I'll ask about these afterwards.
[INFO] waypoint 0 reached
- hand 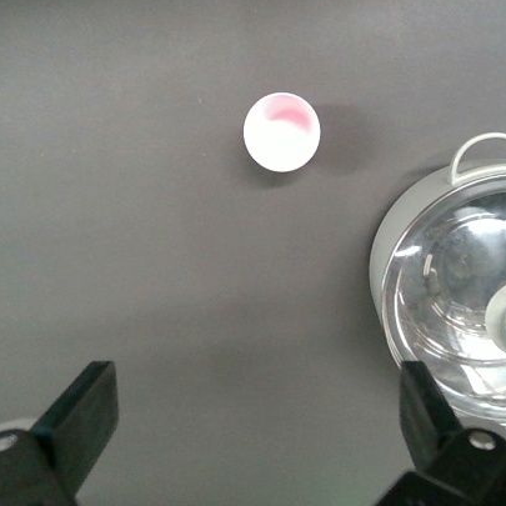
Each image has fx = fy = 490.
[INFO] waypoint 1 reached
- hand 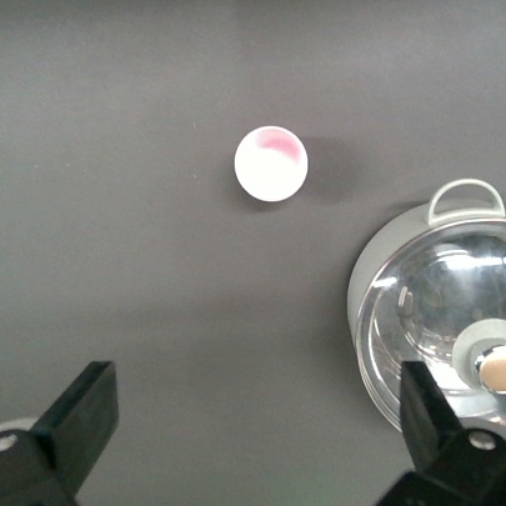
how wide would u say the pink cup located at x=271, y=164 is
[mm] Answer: 80 mm or so.
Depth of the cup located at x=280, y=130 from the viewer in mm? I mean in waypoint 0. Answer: Close to 523 mm.
